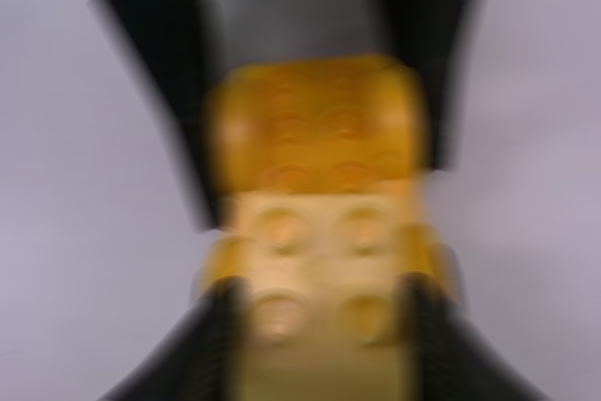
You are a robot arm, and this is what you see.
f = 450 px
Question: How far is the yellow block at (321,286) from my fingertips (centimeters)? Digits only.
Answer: 1.0

